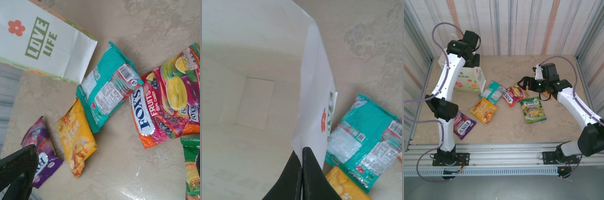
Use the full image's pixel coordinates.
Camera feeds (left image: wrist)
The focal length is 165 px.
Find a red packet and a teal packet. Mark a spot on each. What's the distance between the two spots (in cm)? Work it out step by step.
Red packet: at (179, 100), depth ≈ 24.5 cm
Teal packet: at (104, 89), depth ≈ 33.3 cm
Offset across the image ≈ 12.0 cm
Depth offset = 33.3 - 24.5 = 8.8 cm
Straight-line distance = √(offset across the image² + depth offset²) = √(12.0² + 8.8²) = 14.9 cm
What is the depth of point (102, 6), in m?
0.44
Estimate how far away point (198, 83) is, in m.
0.23
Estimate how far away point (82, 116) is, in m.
0.35
